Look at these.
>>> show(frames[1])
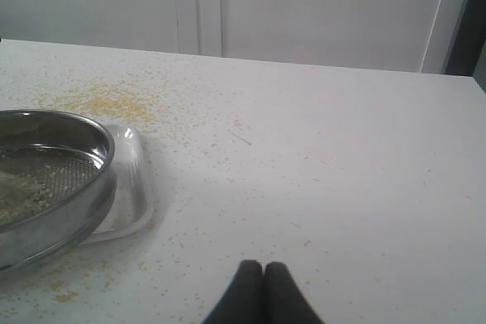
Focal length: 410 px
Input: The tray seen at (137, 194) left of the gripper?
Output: Yes.
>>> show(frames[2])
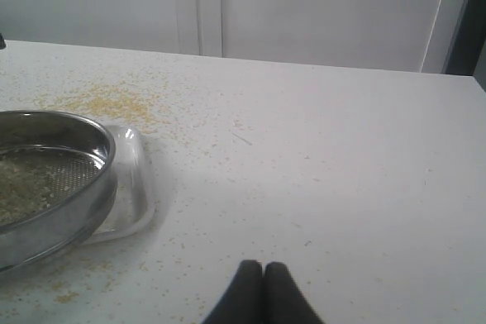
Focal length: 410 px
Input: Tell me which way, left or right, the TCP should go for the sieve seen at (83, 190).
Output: It's left for the sieve seen at (83, 190).
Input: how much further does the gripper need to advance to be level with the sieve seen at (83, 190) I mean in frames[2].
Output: 190 millimeters or so.
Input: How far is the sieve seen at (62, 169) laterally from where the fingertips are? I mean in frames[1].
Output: Something like 196 millimeters left.
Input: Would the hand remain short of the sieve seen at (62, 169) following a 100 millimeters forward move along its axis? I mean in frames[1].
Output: Yes.
